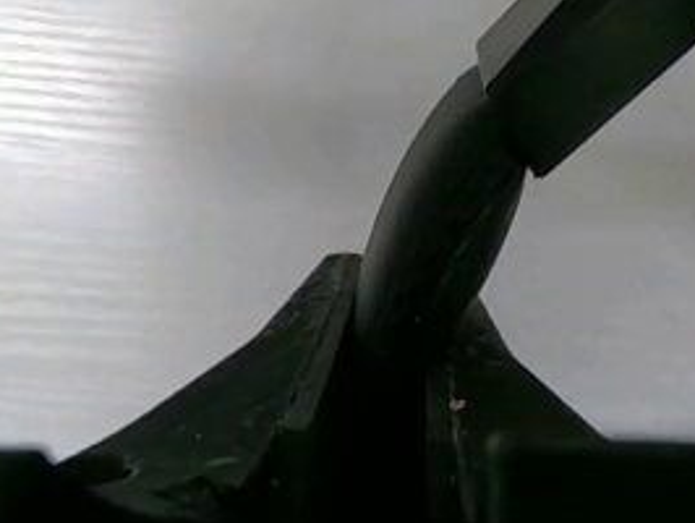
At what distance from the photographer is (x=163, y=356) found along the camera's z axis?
270 millimetres

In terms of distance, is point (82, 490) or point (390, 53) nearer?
point (82, 490)

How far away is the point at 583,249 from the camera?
0.276 metres

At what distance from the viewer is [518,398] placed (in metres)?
0.096

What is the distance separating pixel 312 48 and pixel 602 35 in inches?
6.51

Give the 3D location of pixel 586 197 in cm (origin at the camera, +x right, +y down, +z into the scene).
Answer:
(6.5, -1.7, 27.2)

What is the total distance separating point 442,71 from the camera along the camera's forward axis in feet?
0.855

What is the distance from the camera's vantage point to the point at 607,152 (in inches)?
10.63

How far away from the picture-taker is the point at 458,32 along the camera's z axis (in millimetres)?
259

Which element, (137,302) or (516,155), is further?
(137,302)

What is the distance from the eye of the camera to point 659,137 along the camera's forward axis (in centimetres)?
27.1

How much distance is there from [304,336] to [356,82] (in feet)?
0.498

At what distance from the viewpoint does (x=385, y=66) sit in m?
0.259

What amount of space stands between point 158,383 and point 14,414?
3.6 centimetres

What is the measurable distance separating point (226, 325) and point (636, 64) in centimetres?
18.4

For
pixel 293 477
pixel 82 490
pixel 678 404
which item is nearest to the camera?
pixel 82 490

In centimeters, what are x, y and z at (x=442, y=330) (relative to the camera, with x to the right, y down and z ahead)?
(1.1, 0.7, 11.3)

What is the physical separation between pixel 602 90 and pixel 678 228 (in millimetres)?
189

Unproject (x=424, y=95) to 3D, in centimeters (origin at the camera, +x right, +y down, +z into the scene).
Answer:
(2.0, -4.3, 26.2)

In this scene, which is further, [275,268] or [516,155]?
[275,268]

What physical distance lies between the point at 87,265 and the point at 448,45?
0.106 metres

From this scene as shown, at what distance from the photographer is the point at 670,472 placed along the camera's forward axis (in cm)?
3.5

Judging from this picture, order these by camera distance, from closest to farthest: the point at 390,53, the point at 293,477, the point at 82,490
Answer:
the point at 82,490
the point at 293,477
the point at 390,53
